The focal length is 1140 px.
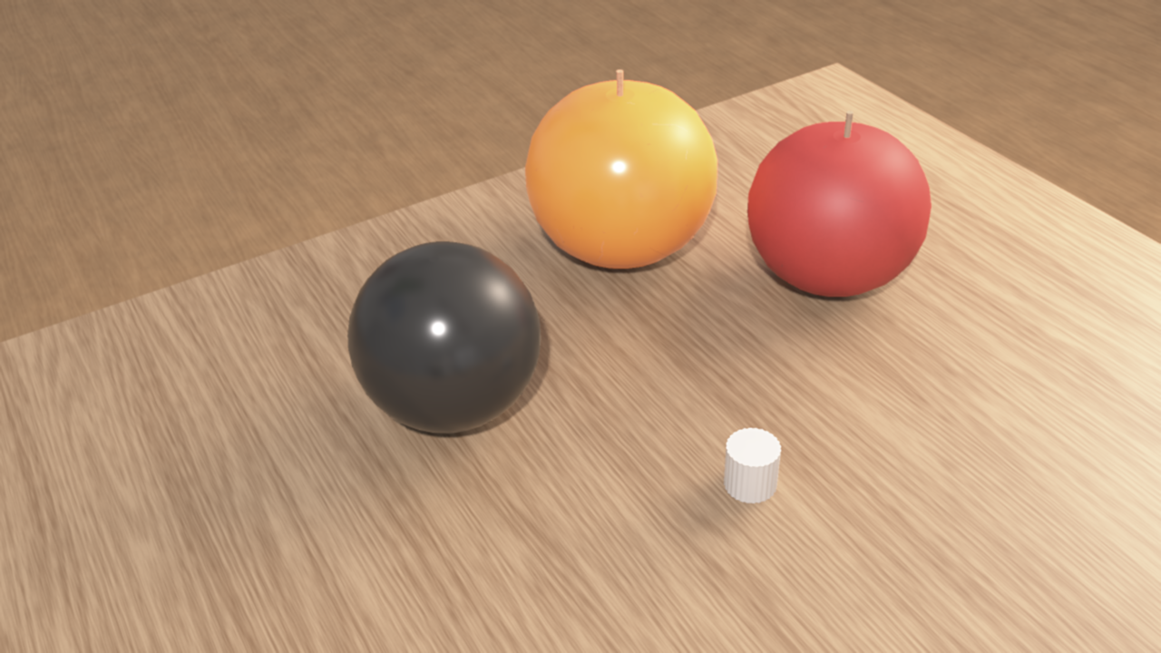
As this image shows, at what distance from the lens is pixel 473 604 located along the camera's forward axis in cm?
35.0

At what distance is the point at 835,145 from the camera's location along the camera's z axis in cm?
42.8

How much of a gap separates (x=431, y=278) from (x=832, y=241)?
0.152 metres

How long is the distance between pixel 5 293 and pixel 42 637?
1.447 metres

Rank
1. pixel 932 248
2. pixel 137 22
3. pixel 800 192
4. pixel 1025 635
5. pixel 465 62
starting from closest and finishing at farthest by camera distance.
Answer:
pixel 1025 635 → pixel 800 192 → pixel 932 248 → pixel 465 62 → pixel 137 22

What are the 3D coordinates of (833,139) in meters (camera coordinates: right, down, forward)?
(0.095, -0.071, 0.431)

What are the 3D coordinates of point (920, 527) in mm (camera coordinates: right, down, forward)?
(109, 65, 367)

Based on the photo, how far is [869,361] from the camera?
430mm

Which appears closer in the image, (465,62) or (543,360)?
(543,360)

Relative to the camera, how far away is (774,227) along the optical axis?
43.3 centimetres

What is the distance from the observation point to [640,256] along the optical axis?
17.89 inches

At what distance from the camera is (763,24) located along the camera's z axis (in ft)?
7.312

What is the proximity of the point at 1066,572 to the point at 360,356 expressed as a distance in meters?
0.233

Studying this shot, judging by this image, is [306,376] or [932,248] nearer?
[306,376]

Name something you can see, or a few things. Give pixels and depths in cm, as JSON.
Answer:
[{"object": "cap", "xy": [752, 465], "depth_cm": 36.7}]

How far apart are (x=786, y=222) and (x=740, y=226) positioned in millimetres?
75

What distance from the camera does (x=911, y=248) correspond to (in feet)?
1.419

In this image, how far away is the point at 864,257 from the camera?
42.4 cm
